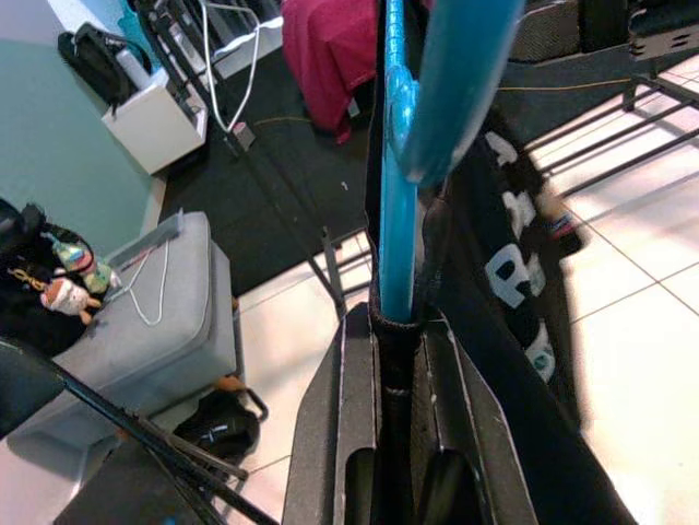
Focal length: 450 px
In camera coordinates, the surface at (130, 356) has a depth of 935 millimetres.
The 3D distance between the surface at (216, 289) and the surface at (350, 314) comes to 1154 millimetres.
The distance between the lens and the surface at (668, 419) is 786 millimetres.
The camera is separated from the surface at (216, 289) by 1180 millimetres.
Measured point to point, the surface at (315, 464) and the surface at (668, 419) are 956 millimetres apart.
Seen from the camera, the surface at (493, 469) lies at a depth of 64 millimetres.
